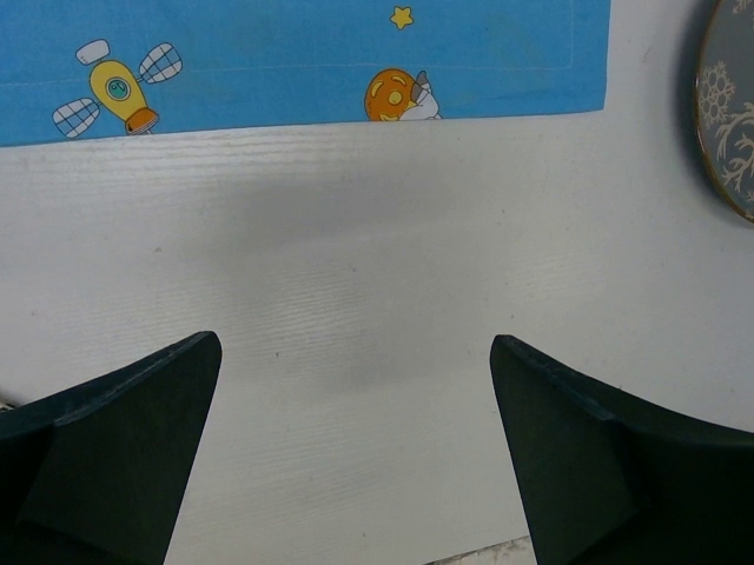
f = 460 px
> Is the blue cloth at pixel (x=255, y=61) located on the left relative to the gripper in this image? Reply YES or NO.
YES
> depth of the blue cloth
~244 mm
